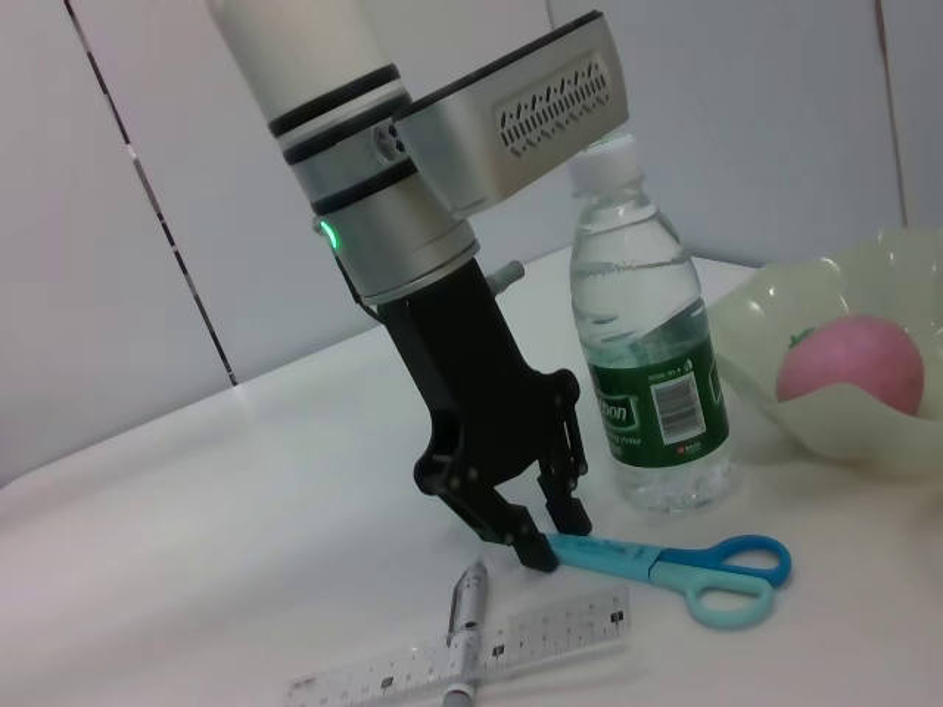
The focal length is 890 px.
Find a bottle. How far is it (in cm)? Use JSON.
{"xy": [640, 312], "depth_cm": 38.7}
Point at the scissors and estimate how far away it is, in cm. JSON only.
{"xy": [688, 573], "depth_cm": 38.5}
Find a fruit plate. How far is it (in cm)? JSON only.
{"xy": [889, 279], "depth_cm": 52.3}
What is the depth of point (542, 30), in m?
0.866
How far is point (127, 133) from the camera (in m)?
0.741
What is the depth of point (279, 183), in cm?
80.1
